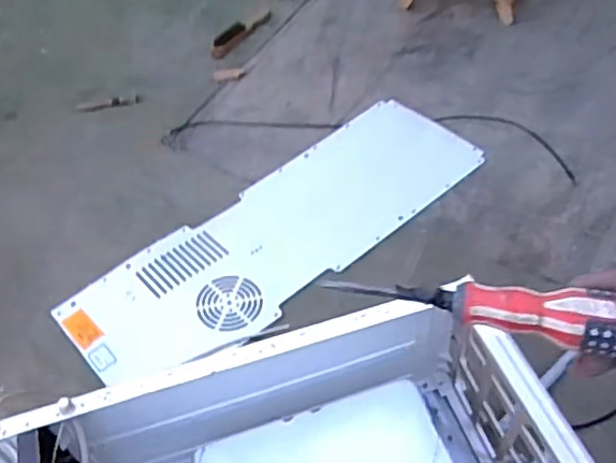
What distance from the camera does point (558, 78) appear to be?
5.012 ft

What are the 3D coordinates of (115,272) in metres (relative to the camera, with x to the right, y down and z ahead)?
(-0.356, 0.075, 1.153)

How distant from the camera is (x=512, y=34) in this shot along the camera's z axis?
164.4cm

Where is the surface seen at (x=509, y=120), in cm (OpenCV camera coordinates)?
(44.3, -24.3, 143.9)

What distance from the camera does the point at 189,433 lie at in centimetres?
79.3

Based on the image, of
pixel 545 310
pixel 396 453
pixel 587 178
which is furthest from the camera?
pixel 587 178

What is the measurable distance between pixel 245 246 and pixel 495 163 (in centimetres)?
53.6

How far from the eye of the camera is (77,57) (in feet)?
5.411

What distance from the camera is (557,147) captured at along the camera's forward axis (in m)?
1.356

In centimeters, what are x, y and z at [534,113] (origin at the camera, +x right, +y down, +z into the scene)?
(50.1, -26.1, 144.8)

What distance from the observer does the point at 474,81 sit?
1.537m

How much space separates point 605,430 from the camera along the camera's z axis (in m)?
0.891

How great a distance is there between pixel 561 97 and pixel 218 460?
3.806ft

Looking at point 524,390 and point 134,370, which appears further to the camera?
point 134,370

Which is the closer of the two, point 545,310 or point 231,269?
point 545,310

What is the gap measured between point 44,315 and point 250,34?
0.943m

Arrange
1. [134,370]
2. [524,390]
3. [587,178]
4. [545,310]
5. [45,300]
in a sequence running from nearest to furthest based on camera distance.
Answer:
[545,310] < [524,390] < [134,370] < [45,300] < [587,178]

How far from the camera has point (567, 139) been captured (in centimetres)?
137.7

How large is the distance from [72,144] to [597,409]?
1.156 m

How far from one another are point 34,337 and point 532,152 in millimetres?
1036

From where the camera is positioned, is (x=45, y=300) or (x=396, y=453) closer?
(x=396, y=453)

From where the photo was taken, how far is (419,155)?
4.377ft

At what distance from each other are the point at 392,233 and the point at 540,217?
0.266m
